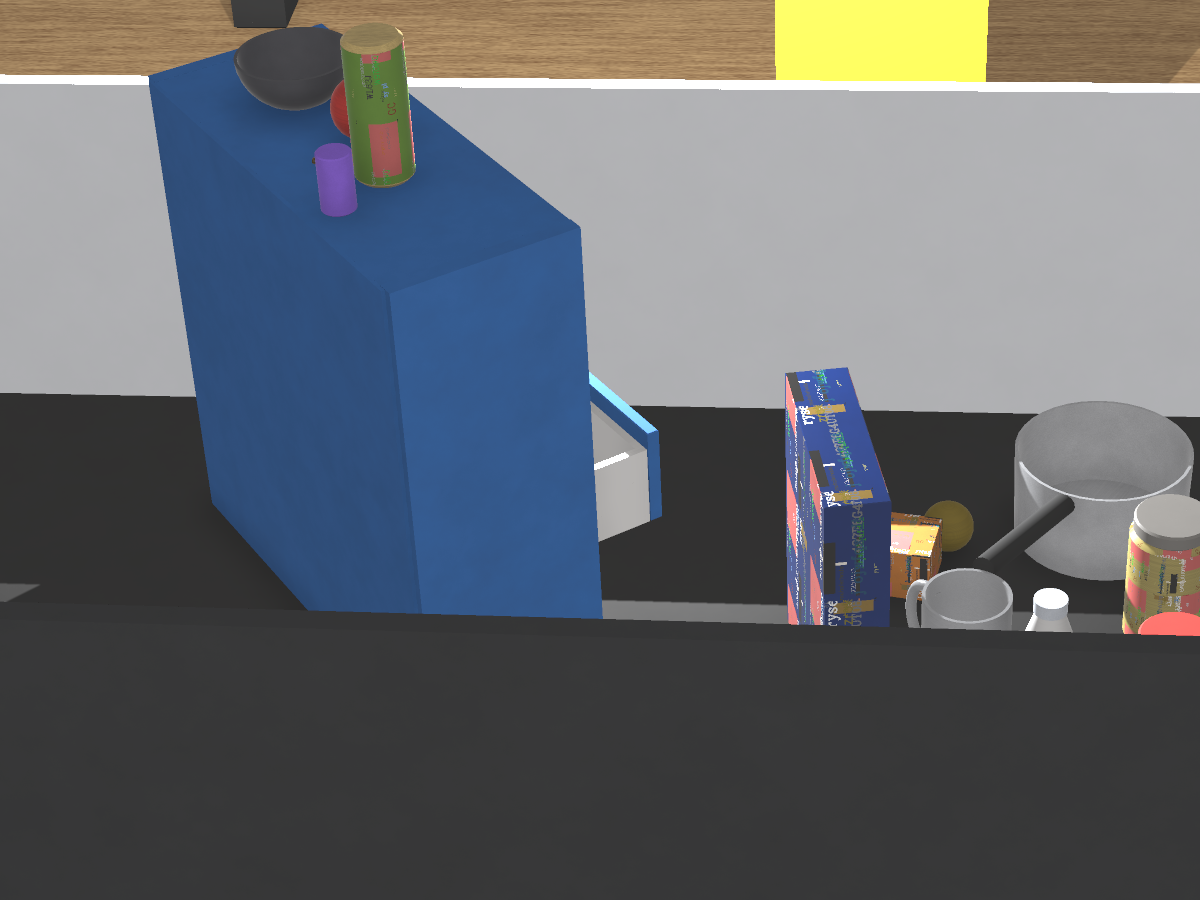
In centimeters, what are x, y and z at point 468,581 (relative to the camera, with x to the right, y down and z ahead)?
(-11.5, 11.5, 248.2)

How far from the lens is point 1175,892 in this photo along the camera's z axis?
200.7 centimetres

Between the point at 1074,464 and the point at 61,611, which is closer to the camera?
the point at 61,611

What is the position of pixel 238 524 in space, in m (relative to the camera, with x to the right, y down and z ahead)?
(-0.361, 0.074, 2.836)

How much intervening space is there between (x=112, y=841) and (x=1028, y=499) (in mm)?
1023

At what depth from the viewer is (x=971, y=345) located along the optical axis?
9.807ft

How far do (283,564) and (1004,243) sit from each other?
0.807m

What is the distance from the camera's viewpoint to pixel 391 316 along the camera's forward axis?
7.540 ft

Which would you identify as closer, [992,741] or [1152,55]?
[992,741]

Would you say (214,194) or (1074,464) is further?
(1074,464)

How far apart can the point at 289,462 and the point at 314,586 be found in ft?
0.436

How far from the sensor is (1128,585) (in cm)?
260.4

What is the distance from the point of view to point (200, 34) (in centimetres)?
515.1

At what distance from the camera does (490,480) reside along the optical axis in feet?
8.003

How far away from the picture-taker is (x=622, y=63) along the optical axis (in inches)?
196.07

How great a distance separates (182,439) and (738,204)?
633 mm

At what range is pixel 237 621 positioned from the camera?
77.24 inches
